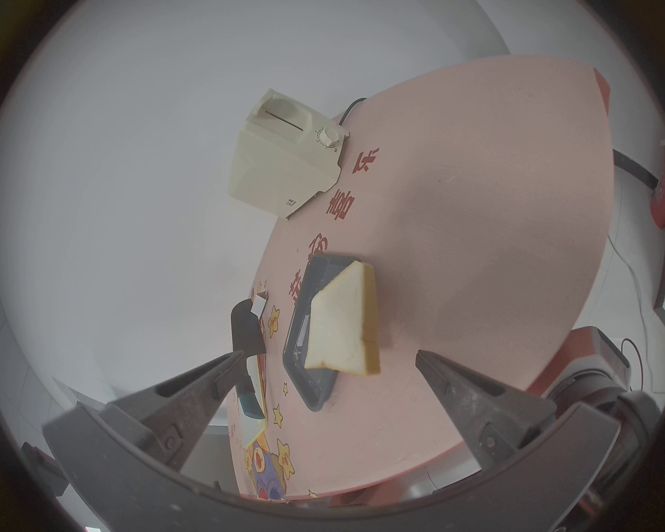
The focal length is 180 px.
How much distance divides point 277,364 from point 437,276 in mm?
272

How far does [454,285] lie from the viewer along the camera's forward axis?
0.097 meters

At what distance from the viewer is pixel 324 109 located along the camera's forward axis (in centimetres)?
43.9

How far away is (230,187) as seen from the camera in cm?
30.8

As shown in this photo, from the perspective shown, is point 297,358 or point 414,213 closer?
point 414,213

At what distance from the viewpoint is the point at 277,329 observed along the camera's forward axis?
30.0 centimetres

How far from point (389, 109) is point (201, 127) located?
473 mm

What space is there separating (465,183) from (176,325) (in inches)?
35.08

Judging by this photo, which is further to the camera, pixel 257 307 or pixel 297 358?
pixel 257 307

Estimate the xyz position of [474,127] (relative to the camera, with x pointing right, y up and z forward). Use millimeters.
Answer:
(115, 112, 100)

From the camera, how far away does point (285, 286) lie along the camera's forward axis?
32.2 centimetres

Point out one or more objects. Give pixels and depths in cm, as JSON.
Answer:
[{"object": "bread", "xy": [343, 321], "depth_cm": 12.7}, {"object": "table", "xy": [485, 209], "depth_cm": 8.9}]

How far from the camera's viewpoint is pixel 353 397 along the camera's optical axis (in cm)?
13.0

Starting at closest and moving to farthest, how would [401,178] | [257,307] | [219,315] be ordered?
1. [401,178]
2. [257,307]
3. [219,315]

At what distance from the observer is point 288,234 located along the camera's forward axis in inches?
15.36

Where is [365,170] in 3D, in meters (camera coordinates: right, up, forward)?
(0.042, 0.121, 0.211)

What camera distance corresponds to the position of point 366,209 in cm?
18.8

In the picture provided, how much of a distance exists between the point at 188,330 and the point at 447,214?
866 millimetres
